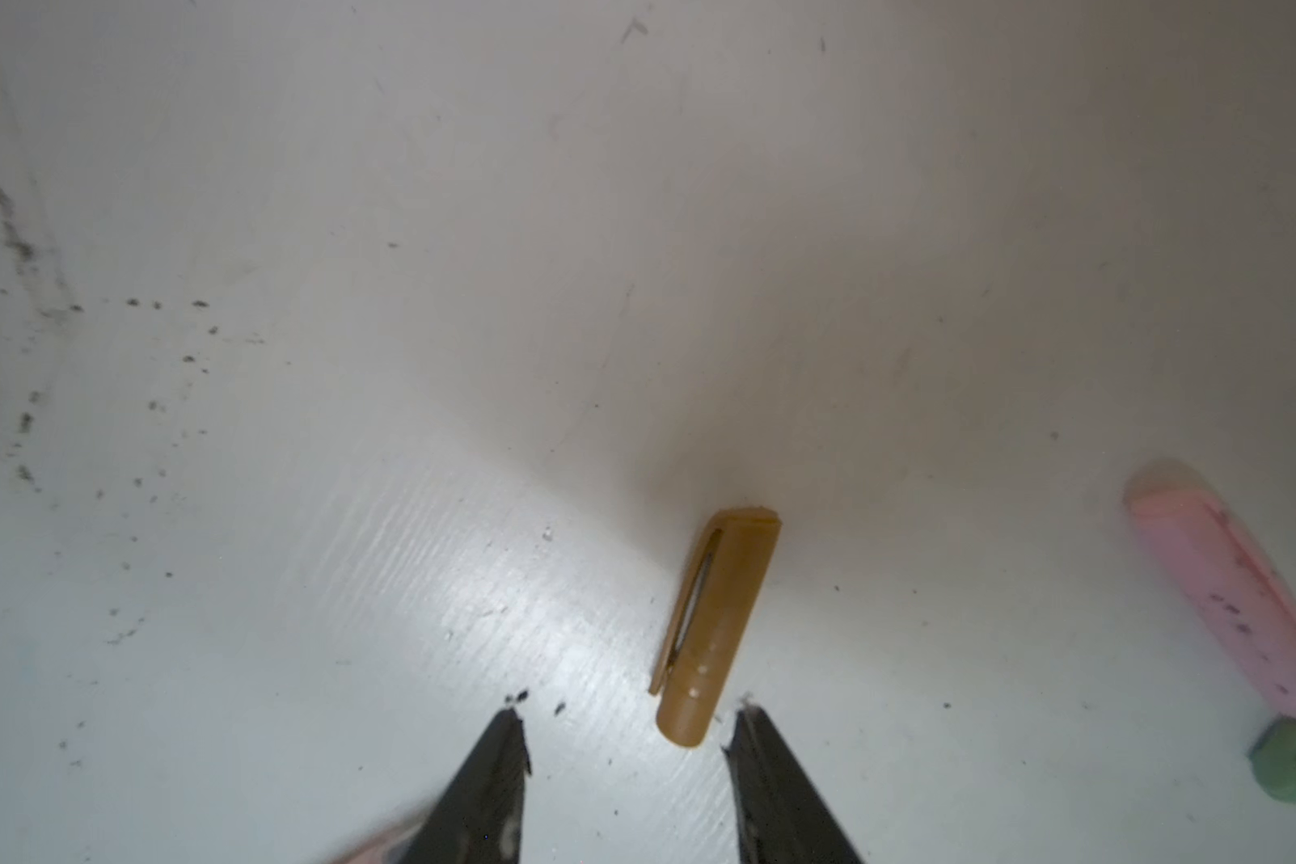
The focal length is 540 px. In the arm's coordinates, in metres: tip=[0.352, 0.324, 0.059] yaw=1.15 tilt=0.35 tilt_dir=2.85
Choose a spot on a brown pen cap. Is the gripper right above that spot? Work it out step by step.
Brown pen cap: at (726, 571)
Spot straight below the gripper: (632, 615)
Gap right in the image ≈ 0.022 m
Gap up in the image ≈ 0.015 m
Image right, in the arm's axes = (cos(yaw), sin(yaw)) = (cos(1.15), sin(1.15)) = (0.408, 0.913)
Image up, in the arm's axes = (-sin(yaw), cos(yaw)) = (-0.913, 0.408)
Move = gap right × image right + gap up × image up = 0.022 × (0.408, 0.913) + 0.015 × (-0.913, 0.408) = (-0.005, 0.026) m
Goal = tip + move = (0.352, 0.324) + (-0.005, 0.026) = (0.347, 0.350) m
Length of the move = √((-0.005)² + 0.026²) = 0.026 m
Lined up (within 0.02 m)? 0.026 ≥ 0.02, so no
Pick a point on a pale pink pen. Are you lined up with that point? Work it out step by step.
Pale pink pen: at (1205, 551)
Spot straight below the gripper: (632, 615)
Gap right in the image ≈ 0.125 m
Gap up in the image ≈ 0.023 m
Image right, in the arm's axes = (cos(yaw), sin(yaw)) = (cos(1.15), sin(1.15)) = (0.408, 0.913)
Image up, in the arm's axes = (-sin(yaw), cos(yaw)) = (-0.913, 0.408)
Move = gap right × image right + gap up × image up = 0.125 × (0.408, 0.913) + 0.023 × (-0.913, 0.408) = (0.030, 0.124) m
Goal = tip + move = (0.352, 0.324) + (0.030, 0.124) = (0.382, 0.448) m
Length of the move = √(0.030² + 0.124²) = 0.128 m
Lined up (within 0.02 m)? 0.128 ≥ 0.02, so no
